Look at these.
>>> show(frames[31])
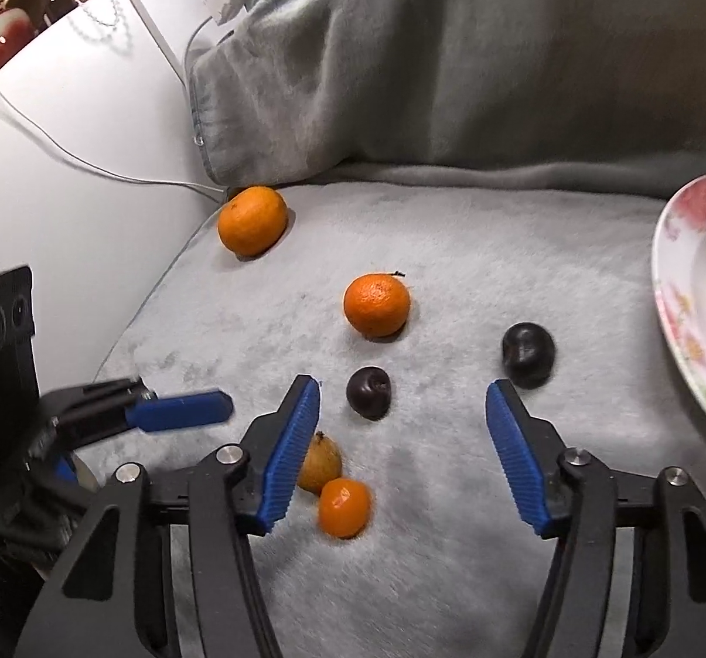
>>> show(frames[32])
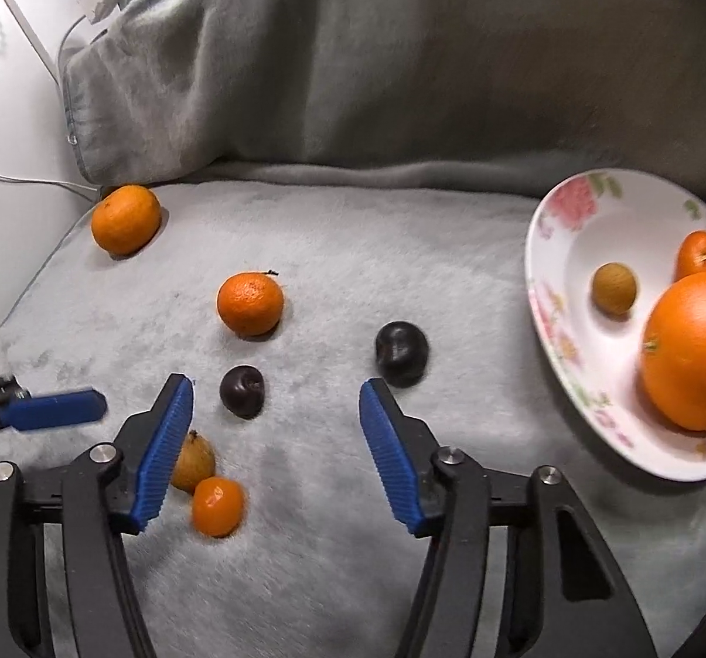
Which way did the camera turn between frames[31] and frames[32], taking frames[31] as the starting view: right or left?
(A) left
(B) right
B
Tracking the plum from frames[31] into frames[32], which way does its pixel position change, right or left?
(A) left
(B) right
A
